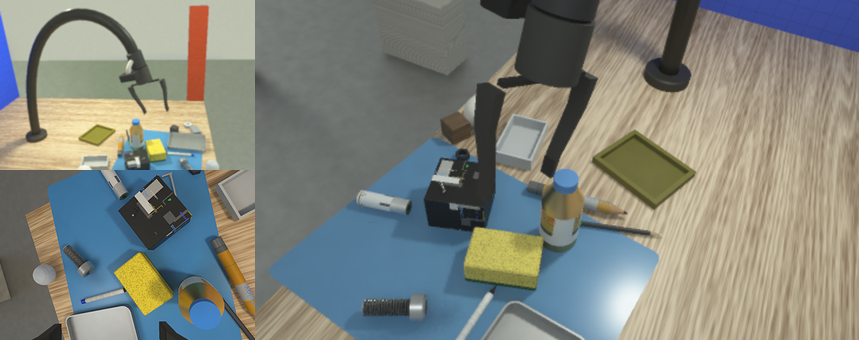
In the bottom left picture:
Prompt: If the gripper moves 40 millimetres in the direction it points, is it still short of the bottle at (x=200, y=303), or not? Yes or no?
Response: No

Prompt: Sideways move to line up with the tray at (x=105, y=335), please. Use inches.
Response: Left: 0.9 inches

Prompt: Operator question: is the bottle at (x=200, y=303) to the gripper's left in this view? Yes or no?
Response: No

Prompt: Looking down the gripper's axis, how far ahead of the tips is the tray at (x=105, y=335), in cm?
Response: Around 19.1 centimetres

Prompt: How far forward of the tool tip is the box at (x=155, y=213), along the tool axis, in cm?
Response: Around 9.1 centimetres

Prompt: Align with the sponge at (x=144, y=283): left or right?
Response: Right

